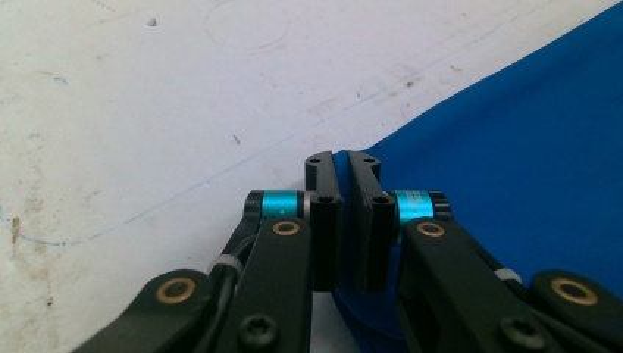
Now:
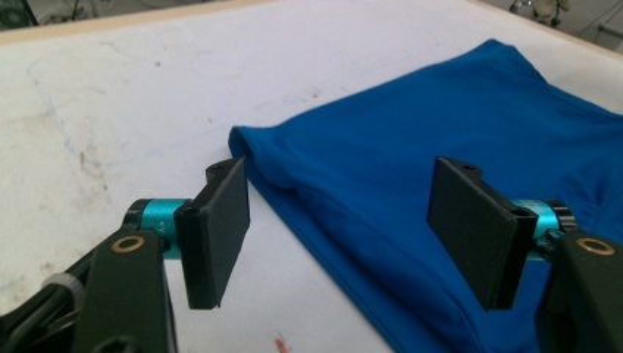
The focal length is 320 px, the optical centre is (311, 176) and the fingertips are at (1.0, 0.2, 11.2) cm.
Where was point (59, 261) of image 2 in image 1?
out of view
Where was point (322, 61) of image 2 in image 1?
[413, 13]
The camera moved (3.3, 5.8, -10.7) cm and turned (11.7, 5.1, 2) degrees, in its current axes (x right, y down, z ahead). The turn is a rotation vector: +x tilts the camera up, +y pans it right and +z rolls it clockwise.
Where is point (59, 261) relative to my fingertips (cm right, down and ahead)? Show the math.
Same point in image 1: out of view, so can't triangulate
Estimated depth ≈ 15.8 cm
Right of the camera ≈ -12.6 cm
Down from the camera ≈ 4.2 cm
Offset = (right, down, depth) − fingertips = (-12.6, 4.2, 15.8) − (1.0, 0.2, 11.2) = (-13.6, 4.0, 4.6) cm
Would closing now pinch that exact spot? no
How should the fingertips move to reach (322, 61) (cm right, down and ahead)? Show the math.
Same point in image 1: (413, 13)
Lens distortion: small
Corrected for the turn = (413, 13) rotated by (-11.7, -5.1, -2) degrees = (372, 89)
Shift in x = 372 − 322 = 50 px
Pixels from centre = 372 − 311 = 61 px
Depth = (focal length × move right − pixels from centre × move ahead) / shift = (320 × 3.3 − 61 × (-10.7)) / 50 = (1056 − (-652.7)) / 50 = 1708.7 / 50 = 34.2 cm
Right of the camera = (x − centre x) × depth / focal length = (322 − 311) × 34.2 / 320 = 1.2 cm
Down from the camera = (y − centre y) × depth / focal length = (61 − 176) × 34.2 / 320 = -12.3 cm
Offset = (right, down, depth) − fingertips = (1.2, -12.3, 34.2) − (1.0, 0.2, 11.2) = (0.2, -12.5, 23.0) cm
Would closing now pinch that exact spot? no
